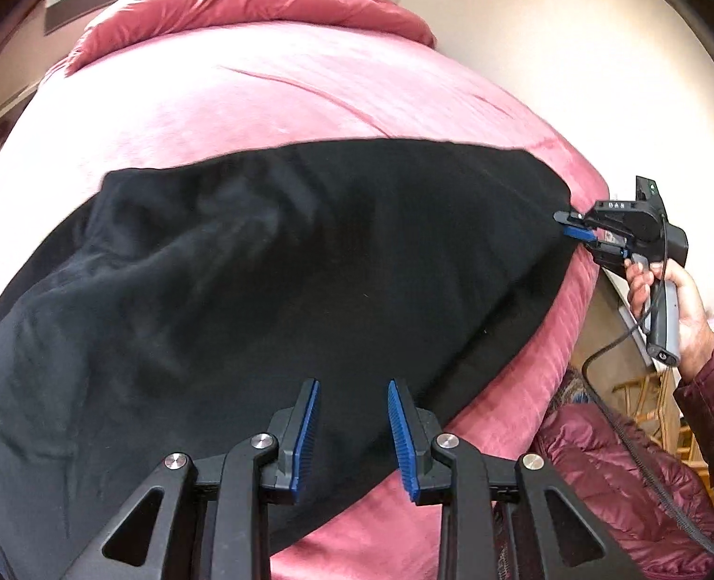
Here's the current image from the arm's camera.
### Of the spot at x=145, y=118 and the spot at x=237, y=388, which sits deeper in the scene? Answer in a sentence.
The spot at x=145, y=118 is further away.

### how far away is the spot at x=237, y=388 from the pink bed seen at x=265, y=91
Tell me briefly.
Around 40.9 cm, point to point.

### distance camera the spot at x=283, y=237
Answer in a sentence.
The spot at x=283, y=237 sits about 18.4 cm away.

